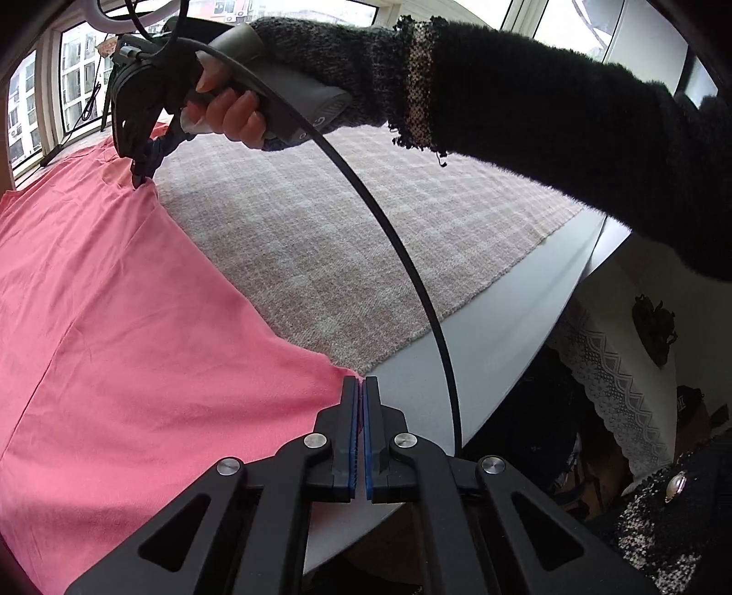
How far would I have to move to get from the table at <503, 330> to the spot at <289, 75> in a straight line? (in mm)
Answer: 227
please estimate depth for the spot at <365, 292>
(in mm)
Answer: 188
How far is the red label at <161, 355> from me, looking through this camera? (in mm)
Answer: not in view
